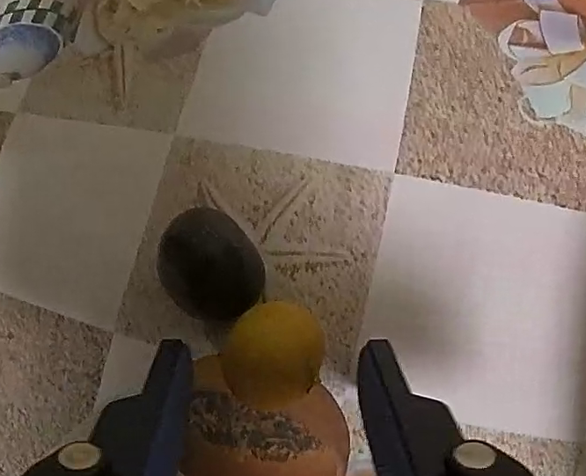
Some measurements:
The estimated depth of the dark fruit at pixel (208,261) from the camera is 12.5 centimetres.
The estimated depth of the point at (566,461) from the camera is 12.0 centimetres.
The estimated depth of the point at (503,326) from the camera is 13.2 centimetres.
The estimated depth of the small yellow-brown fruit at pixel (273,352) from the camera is 11.8 centimetres.
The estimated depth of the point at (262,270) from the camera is 13.6 centimetres.
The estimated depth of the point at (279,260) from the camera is 14.6 centimetres.
